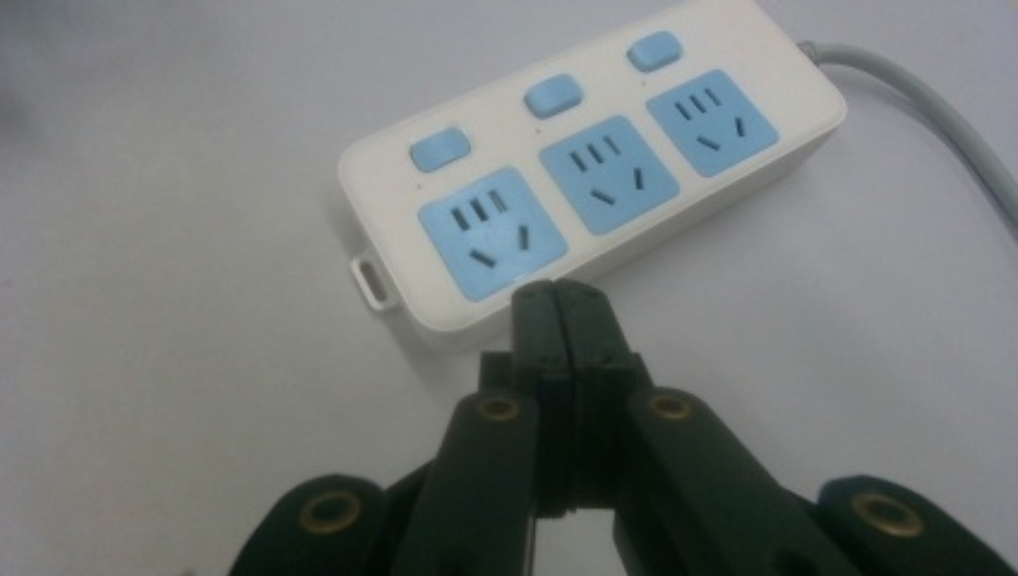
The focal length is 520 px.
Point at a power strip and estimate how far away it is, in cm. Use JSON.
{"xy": [517, 188], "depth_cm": 16.1}
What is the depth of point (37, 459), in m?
0.153
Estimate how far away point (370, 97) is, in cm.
20.4
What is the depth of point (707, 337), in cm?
18.0
